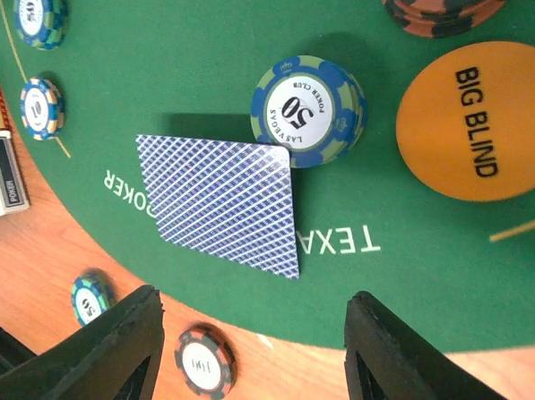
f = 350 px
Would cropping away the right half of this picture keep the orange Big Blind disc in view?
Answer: no
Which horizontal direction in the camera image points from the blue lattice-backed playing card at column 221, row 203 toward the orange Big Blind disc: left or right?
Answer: right
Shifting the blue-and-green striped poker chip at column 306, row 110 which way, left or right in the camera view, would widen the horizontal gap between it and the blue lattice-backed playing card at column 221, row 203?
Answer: right
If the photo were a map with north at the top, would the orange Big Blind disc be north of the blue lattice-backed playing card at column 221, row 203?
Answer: yes
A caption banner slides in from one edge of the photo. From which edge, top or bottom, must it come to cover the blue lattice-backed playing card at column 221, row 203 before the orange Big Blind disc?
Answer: bottom
